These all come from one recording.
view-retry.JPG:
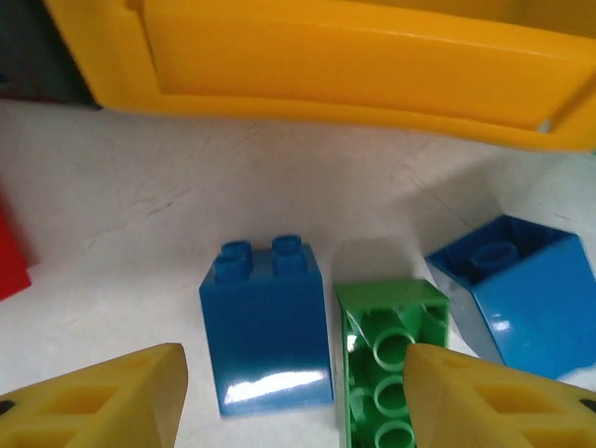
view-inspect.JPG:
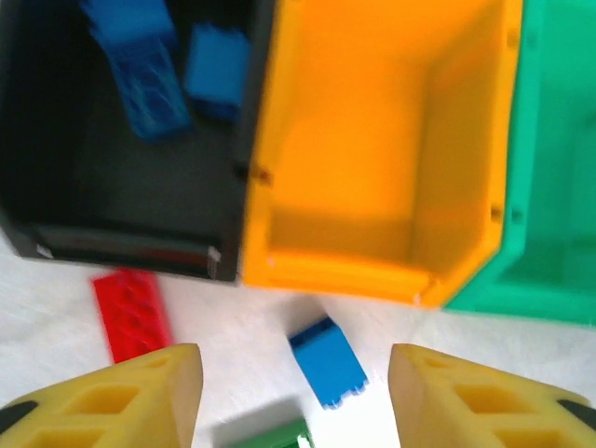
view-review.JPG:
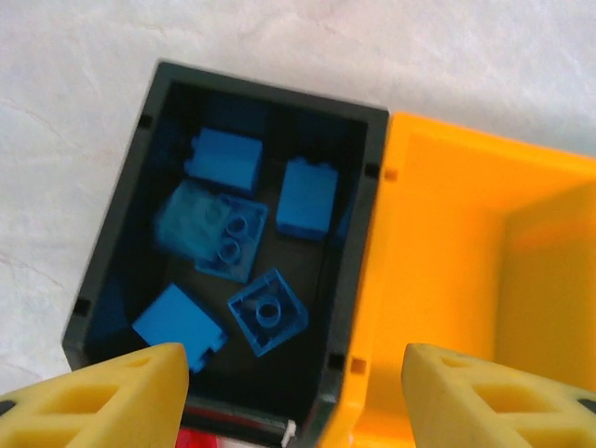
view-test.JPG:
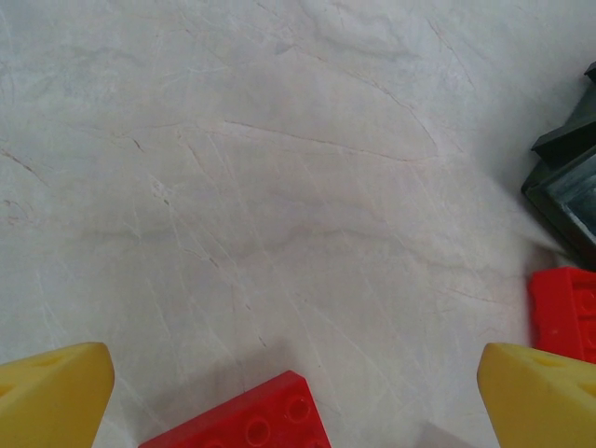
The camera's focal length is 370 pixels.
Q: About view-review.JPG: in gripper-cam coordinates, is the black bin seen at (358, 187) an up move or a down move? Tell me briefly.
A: Up from the camera's view.
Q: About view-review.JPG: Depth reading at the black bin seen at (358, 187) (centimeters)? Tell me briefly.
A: It's about 17.4 cm away.
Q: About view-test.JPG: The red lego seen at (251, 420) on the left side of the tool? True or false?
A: True.
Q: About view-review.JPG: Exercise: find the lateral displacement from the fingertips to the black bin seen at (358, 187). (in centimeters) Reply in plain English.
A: For the black bin seen at (358, 187): 3.1 cm to the right.
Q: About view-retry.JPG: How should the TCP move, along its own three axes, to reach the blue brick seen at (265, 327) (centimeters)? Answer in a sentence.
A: The blue brick seen at (265, 327) is 0.8 cm to the left, 0.7 cm up and 0.6 cm forward.
